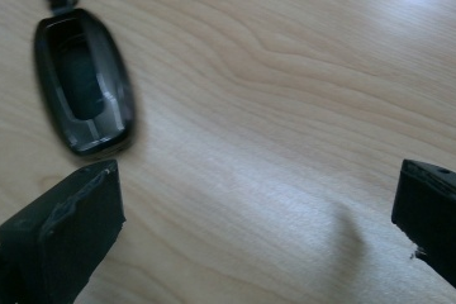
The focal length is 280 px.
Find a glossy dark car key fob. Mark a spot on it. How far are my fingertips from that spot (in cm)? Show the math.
Where the fingertips would meet: pixel (254, 167), depth: about 11.2 cm
Glossy dark car key fob: pixel (84, 85), depth: about 12.5 cm
Forward = object depth - fingertip depth = 12.5 - 11.2 = 1.3 cm
Right of the fingertips: about -7.6 cm
Down from the fingertips: about -3.7 cm
Straight-line distance = sqrt(forward^2 + right^2 + down^2) = sqrt(1.3^2 + (-7.6)^2 + (-3.7)^2) = 8.6 cm
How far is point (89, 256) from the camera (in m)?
0.068
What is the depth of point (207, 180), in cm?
12.2
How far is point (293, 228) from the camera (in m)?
0.113
